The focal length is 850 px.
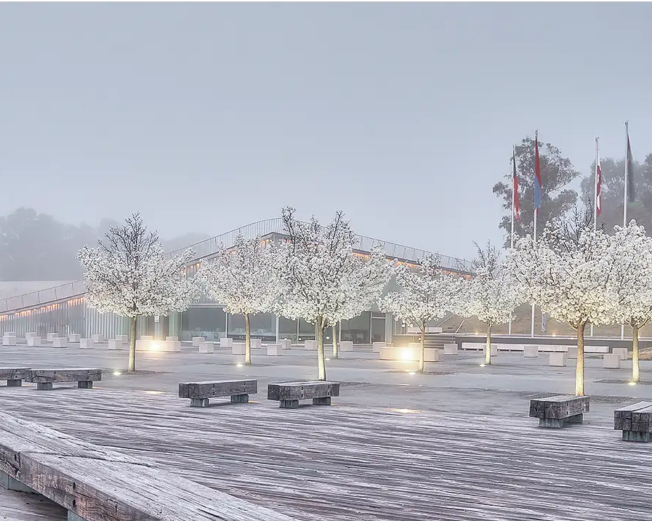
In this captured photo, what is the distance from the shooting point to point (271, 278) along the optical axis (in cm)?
2891

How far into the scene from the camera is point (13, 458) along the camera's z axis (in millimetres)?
6921

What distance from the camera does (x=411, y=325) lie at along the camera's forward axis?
31.4 m

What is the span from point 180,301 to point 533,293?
38.5 feet

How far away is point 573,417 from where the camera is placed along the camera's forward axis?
12.8 m

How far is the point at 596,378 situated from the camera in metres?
25.6

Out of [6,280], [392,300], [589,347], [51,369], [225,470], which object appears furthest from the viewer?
[6,280]

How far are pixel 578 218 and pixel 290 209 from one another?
27.1 feet

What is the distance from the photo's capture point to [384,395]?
57.3 ft

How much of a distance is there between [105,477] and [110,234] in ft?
67.6

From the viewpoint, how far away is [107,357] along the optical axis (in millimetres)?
29853

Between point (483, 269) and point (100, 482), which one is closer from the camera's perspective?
point (100, 482)

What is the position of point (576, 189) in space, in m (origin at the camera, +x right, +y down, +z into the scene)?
(14.89, -4.28, 53.08)

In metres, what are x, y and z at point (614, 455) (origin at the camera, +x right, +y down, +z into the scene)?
(3.25, 2.21, 10.08)

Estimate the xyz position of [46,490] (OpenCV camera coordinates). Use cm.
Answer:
(-214, 177, 632)

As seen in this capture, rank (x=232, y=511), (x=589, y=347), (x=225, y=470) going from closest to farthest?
(x=232, y=511) → (x=225, y=470) → (x=589, y=347)

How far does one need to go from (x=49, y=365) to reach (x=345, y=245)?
9.75 m

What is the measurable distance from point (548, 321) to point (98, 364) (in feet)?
100

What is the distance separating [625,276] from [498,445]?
10313mm

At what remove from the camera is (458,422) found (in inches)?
496

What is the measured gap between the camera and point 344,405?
15.1m

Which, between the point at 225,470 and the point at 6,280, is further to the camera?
the point at 6,280

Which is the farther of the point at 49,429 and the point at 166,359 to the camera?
the point at 166,359
